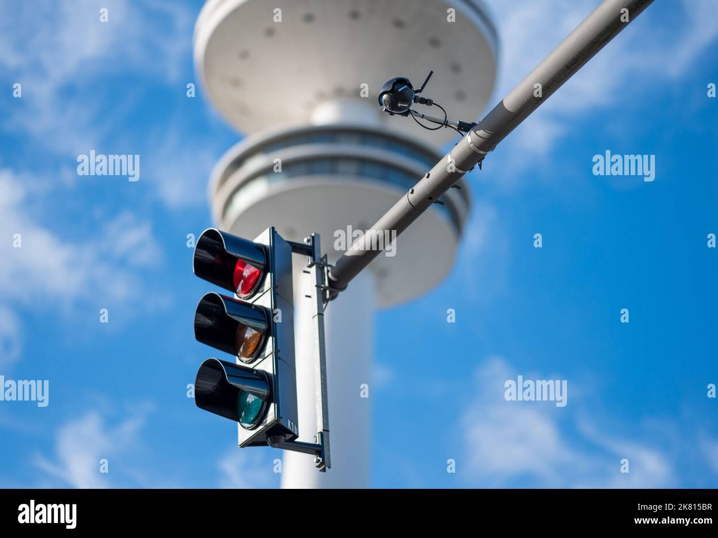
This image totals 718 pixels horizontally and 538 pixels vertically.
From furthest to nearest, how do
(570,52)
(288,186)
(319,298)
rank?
(288,186), (319,298), (570,52)

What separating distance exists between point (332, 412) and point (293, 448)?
3118 cm

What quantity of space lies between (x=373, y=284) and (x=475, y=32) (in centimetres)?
1097

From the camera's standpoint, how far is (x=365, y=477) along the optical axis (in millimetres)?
37849

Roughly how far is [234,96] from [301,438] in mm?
14588

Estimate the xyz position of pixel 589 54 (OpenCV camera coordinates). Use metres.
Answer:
(1.53, -1.42, 6.92)

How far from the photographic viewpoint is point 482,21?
138 ft

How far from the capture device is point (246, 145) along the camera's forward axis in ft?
134

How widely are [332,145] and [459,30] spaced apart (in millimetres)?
6970

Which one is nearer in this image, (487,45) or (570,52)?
(570,52)

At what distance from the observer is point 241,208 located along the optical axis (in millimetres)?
40400

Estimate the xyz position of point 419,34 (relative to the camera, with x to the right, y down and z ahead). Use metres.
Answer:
(2.36, -9.21, 41.01)

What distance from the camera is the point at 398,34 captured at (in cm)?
4105

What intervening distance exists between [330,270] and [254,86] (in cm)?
3472

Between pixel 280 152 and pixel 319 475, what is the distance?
12.3 meters

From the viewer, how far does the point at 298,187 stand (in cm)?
3951

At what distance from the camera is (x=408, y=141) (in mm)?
40111

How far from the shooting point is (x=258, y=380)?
25.1 feet

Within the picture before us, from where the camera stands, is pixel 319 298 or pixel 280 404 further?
pixel 319 298

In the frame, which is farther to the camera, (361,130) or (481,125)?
(361,130)

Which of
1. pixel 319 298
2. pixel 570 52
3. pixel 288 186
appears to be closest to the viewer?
pixel 570 52

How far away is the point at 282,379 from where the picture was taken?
771cm

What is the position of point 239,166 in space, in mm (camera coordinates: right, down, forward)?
(-4664, -4008, 40962)
